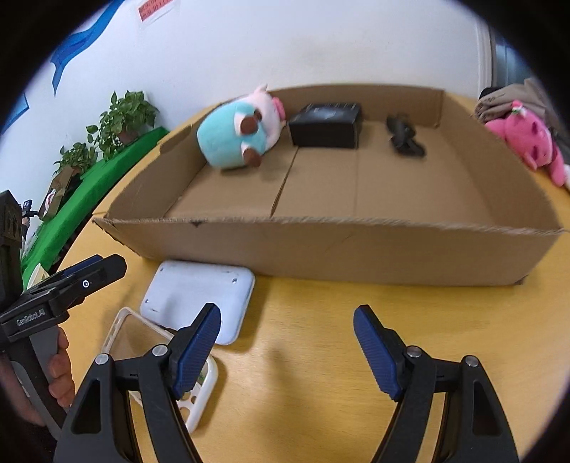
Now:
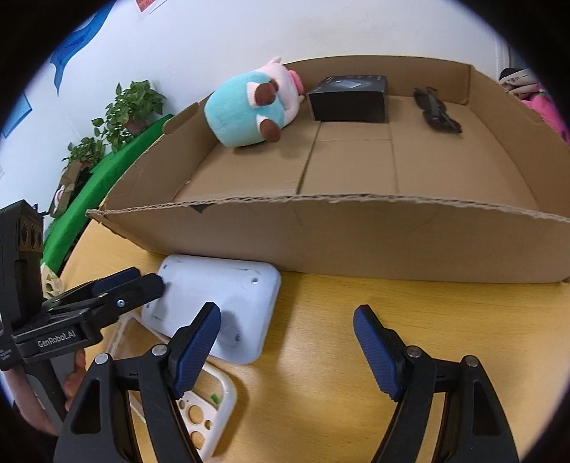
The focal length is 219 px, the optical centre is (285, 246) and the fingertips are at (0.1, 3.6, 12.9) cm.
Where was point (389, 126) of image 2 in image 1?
[357, 152]
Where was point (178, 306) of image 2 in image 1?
[172, 302]
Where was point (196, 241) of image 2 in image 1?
[189, 249]
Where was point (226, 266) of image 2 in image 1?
[211, 269]
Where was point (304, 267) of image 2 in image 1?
[275, 271]
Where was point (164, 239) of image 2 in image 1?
[158, 246]
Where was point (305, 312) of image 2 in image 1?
[276, 306]
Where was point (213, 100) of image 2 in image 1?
[205, 127]
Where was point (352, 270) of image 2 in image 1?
[312, 274]
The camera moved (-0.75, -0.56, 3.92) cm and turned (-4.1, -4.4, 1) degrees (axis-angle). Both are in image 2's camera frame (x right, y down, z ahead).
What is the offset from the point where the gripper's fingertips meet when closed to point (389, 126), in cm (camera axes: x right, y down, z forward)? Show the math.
Same point in image 1: (357, 152)
Lens distortion: too large to triangulate
Depth ≈ 21.7 cm
Right of the camera ≈ 12.7 cm
Down from the camera ≈ -14.7 cm
From the fingertips = (right, down, depth) - fingertips = (12.7, -14.7, 21.7) - (0.1, 3.6, 12.9) = (12.6, -18.3, 8.8) cm
Would closing now pinch that exact spot? no
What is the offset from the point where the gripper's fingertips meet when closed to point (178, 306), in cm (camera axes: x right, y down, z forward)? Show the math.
Same point in image 1: (172, 302)
Lens distortion: large, but it has little effect on this depth
Without the rotation = (172, 302) rotated by (4.1, 4.4, -1) degrees = (195, 286)
Shift in y = 286 - 306 = -20 px
Pixels from centre = 286 - 246 = 40 px
Depth = (focal length × move down - pixels from centre × move ahead) / shift = (219 × (-0.56) - 40 × 3.92) / (-20) = (-122.64 - 156.8) / (-20) = -279.44 / (-20) = 14.0 cm
Right of the camera ≈ -7.8 cm
Down from the camera ≈ 4.4 cm
From the fingertips = (right, down, depth) - fingertips = (-7.8, 4.4, 14.0) - (0.1, 3.6, 12.9) = (-7.9, 0.8, 1.1) cm
Would closing now pinch that exact spot? no
